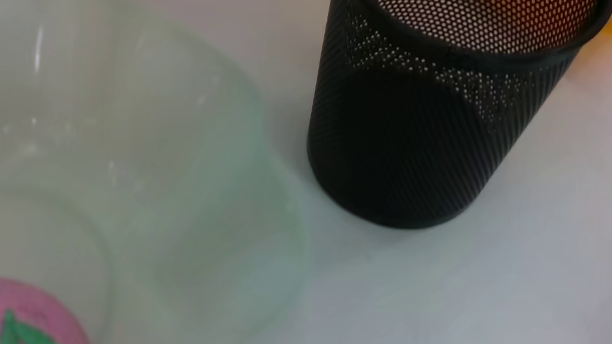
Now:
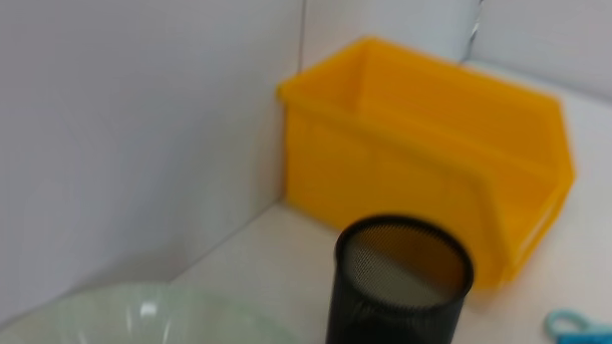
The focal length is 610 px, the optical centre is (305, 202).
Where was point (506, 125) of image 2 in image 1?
out of view
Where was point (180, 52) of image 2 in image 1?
out of view
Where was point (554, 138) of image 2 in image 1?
out of view
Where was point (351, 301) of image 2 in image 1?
[359, 25]
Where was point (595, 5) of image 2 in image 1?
out of view
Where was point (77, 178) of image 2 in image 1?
out of view
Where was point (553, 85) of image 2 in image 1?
out of view
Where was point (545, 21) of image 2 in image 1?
out of view
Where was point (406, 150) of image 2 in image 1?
out of view
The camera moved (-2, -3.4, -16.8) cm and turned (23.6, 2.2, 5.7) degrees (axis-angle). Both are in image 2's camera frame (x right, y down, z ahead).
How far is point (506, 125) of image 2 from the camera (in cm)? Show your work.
In image 1: out of view, so can't triangulate
Depth by eye ≈ 52.9 cm
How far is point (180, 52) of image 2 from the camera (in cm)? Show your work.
In image 1: out of view, so can't triangulate
Depth by eye ≈ 38.8 cm
